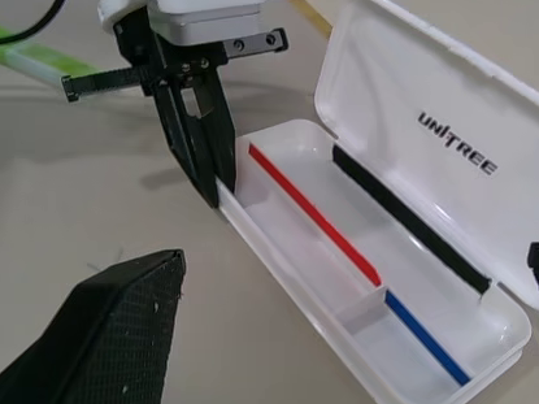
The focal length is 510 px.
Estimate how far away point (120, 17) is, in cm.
25.2
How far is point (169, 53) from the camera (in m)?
0.257
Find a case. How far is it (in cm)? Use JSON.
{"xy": [396, 224], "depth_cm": 32.0}
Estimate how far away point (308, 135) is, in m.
0.362
